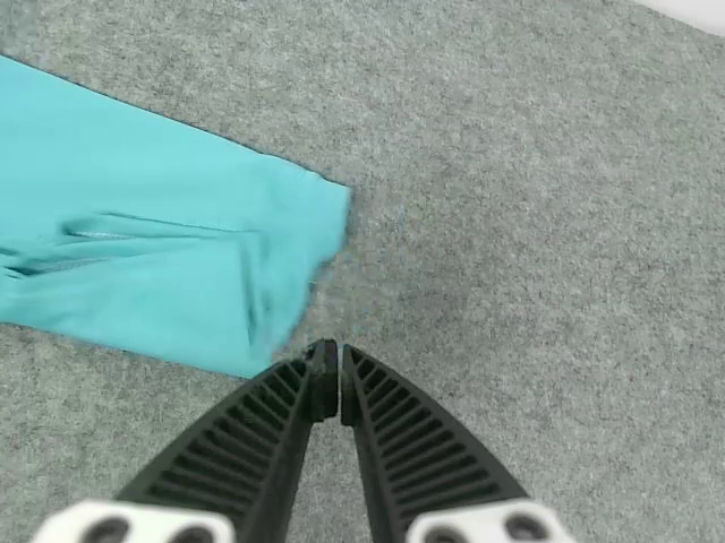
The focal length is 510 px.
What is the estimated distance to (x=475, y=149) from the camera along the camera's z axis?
0.375 m

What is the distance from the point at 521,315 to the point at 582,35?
0.814ft

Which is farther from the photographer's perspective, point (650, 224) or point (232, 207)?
point (650, 224)

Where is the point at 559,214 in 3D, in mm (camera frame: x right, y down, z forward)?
(141, -44, 387)

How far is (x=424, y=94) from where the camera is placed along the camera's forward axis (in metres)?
0.371

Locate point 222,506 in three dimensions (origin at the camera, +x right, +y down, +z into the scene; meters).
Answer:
(-0.023, 0.036, 0.079)

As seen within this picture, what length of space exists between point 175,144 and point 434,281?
0.184 metres

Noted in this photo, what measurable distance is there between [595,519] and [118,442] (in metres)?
0.307

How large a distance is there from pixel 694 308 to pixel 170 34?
0.434 m

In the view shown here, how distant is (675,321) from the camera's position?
403mm

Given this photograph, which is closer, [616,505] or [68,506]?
[68,506]

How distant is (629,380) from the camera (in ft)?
1.244

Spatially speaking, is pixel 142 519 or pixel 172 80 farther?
pixel 172 80

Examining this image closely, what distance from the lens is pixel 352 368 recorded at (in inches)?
4.93

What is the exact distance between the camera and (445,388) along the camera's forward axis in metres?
0.333

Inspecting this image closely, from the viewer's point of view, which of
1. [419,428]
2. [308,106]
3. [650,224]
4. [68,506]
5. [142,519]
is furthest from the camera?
[650,224]

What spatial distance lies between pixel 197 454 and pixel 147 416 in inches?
8.33

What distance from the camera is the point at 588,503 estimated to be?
350mm

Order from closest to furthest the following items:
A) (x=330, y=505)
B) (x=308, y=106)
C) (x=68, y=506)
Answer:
1. (x=68, y=506)
2. (x=330, y=505)
3. (x=308, y=106)

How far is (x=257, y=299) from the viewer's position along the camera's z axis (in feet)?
1.005

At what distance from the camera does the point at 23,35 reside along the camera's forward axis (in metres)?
0.293

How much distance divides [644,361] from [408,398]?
343mm

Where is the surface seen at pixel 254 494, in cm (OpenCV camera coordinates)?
(-1.9, 3.6, 8.4)
